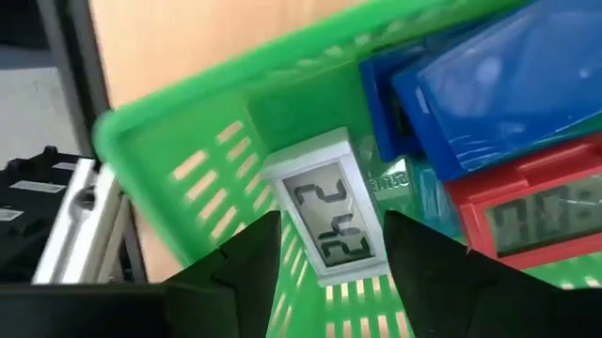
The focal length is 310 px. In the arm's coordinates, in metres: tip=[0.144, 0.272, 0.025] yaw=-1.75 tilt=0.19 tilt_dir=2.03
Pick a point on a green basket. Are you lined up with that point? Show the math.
Green basket: pixel (188, 161)
Spot straight below the gripper: (332, 216)
Offset right in the picture ~ -0.037 m
Offset up in the picture ~ 0.032 m
Picture right, in the arm's axes = (cos(yaw), sin(yaw)) = (cos(-1.75), sin(-1.75)) = (-0.178, -0.984)
Picture up, in the arm's axes = (-sin(yaw), cos(yaw)) = (0.984, -0.178)
Move = offset right * picture right + offset up * picture up = -0.037 * (-0.178, -0.984) + 0.032 * (0.984, -0.178) = (0.038, 0.031) m
Goal = tip + move = (0.144, 0.272) + (0.038, 0.031) = (0.182, 0.303) m
Distance to move = sqrt(0.038**2 + 0.031**2) = 0.049 m
Lined up (within 0.02 m)? 0.049 >= 0.02, so no
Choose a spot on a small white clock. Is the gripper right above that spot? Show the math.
Small white clock: pixel (324, 211)
Spot straight below the gripper: (332, 216)
Offset right in the picture ~ -0.003 m
Offset up in the picture ~ 0.001 m
Picture right, in the arm's axes = (cos(yaw), sin(yaw)) = (cos(-1.75), sin(-1.75)) = (-0.178, -0.984)
Picture up, in the arm's axes = (-sin(yaw), cos(yaw)) = (0.984, -0.178)
Move = offset right * picture right + offset up * picture up = -0.003 * (-0.178, -0.984) + 0.001 * (0.984, -0.178) = (0.002, 0.003) m
Goal = tip + move = (0.144, 0.272) + (0.002, 0.003) = (0.146, 0.275) m
Distance to move = sqrt(0.002**2 + 0.003**2) = 0.004 m
Lined up (within 0.02 m)? 0.004 < 0.02, so yes
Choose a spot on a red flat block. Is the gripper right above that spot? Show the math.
Red flat block: pixel (527, 216)
Spot straight below the gripper: (332, 216)
Offset right in the picture ~ 0.058 m
Offset up in the picture ~ 0.013 m
Picture right, in the arm's axes = (cos(yaw), sin(yaw)) = (cos(-1.75), sin(-1.75)) = (-0.178, -0.984)
Picture up, in the arm's axes = (-sin(yaw), cos(yaw)) = (0.984, -0.178)
Move = offset right * picture right + offset up * picture up = 0.058 * (-0.178, -0.984) + 0.013 * (0.984, -0.178) = (0.002, -0.059) m
Goal = tip + move = (0.144, 0.272) + (0.002, -0.059) = (0.146, 0.213) m
Distance to move = sqrt(0.002**2 + (-0.059)**2) = 0.059 m
Lined up (within 0.02 m)? 0.059 >= 0.02, so no
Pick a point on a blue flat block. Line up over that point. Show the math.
Blue flat block: pixel (509, 84)
Spot straight below the gripper: (332, 216)
Offset right in the picture ~ 0.041 m
Offset up in the picture ~ 0.051 m
Picture right, in the arm's axes = (cos(yaw), sin(yaw)) = (cos(-1.75), sin(-1.75)) = (-0.178, -0.984)
Picture up, in the arm's axes = (-sin(yaw), cos(yaw)) = (0.984, -0.178)
Move = offset right * picture right + offset up * picture up = 0.041 * (-0.178, -0.984) + 0.051 * (0.984, -0.178) = (0.043, -0.049) m
Goal = tip + move = (0.144, 0.272) + (0.043, -0.049) = (0.187, 0.223) m
Distance to move = sqrt(0.043**2 + (-0.049)**2) = 0.065 m
Lined up to begin with (within 0.02 m)? 0.065 >= 0.02, so no
